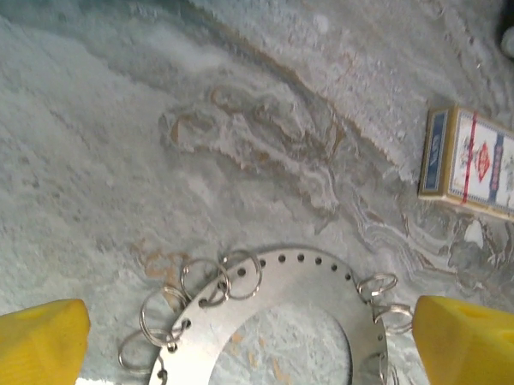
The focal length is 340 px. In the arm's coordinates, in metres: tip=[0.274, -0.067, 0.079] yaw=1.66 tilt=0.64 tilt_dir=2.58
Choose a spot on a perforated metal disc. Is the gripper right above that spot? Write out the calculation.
Perforated metal disc: at (300, 275)
Spot straight below the gripper: (188, 273)
Error right in the image ≈ 0.059 m
Error up in the image ≈ -0.005 m
Image right, in the arm's axes = (cos(yaw), sin(yaw)) = (cos(1.66), sin(1.66)) = (-0.089, 0.996)
Image up, in the arm's axes = (-sin(yaw), cos(yaw)) = (-0.996, -0.089)
Move = error right × image right + error up × image up = 0.059 × (-0.089, 0.996) + (-0.005) × (-0.996, -0.089) = (0.000, 0.059) m
Target = tip + move = (0.274, -0.067) + (0.000, 0.059) = (0.274, -0.008) m
Distance to move = √(0.000² + 0.059²) = 0.059 m
Lined up (within 0.02 m)? 0.059 ≥ 0.02, so no
